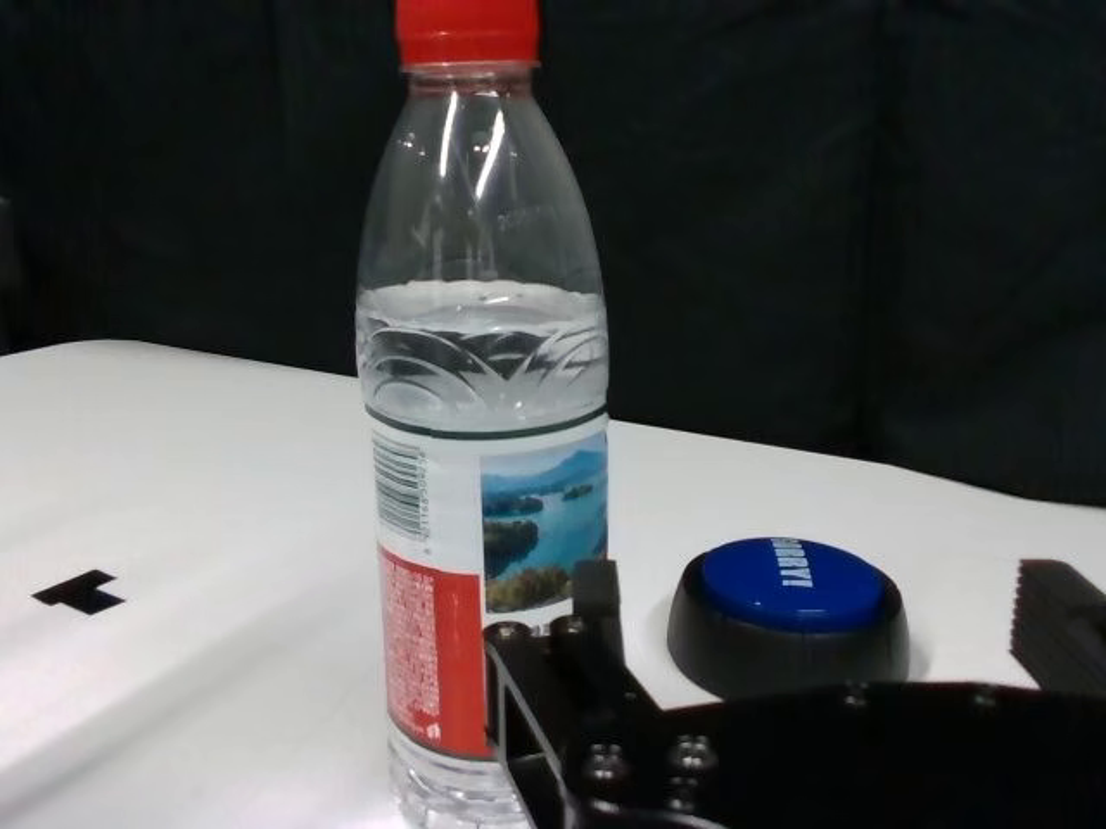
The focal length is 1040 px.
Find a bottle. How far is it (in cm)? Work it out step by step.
Position in the image: (481, 434)
Opposite edges: (368, 414), (607, 414)
Size in pixels = 607 − 368 = 239 px
True size ≈ 5.9 cm
Distance from the camera = focal length × true size / size in pixels = 1040 × 5.9 / 239 = 25.7 cm
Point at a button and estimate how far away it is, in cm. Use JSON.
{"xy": [790, 608], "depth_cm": 35.5}
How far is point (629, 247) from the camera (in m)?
0.62
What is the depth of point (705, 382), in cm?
64.3
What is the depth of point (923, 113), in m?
0.54
